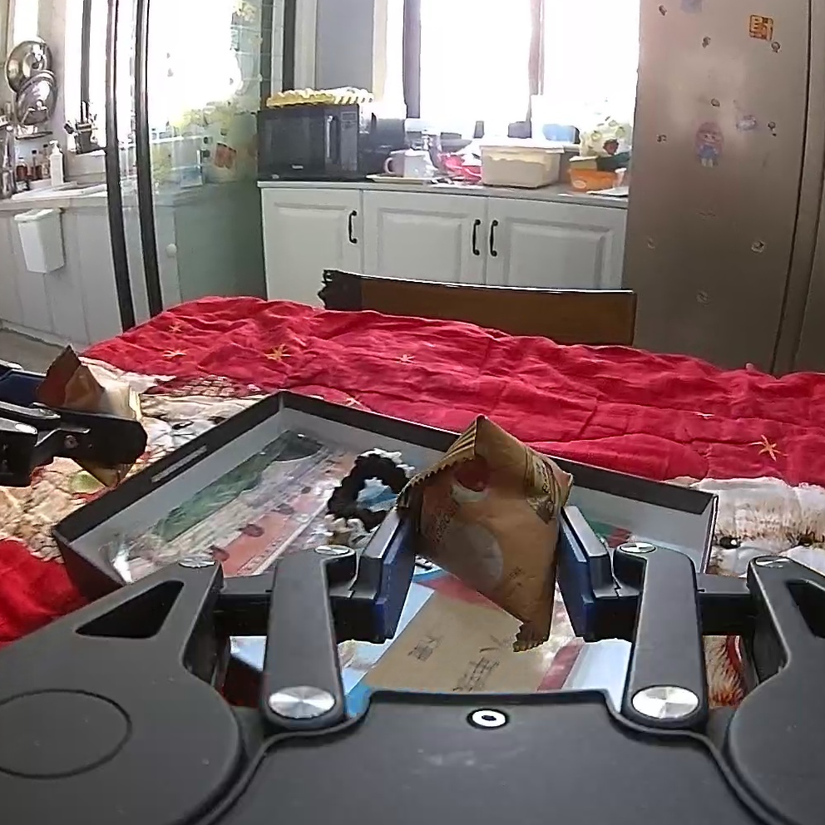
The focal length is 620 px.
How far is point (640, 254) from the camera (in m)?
1.398
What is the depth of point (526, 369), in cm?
59.4
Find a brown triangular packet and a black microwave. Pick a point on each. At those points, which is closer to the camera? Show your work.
Brown triangular packet: at (491, 502), depth ~ 12.4 cm
Black microwave: at (334, 142), depth ~ 196.7 cm
Comparison: 12.4 < 196.7
Answer: brown triangular packet
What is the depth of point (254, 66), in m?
2.112
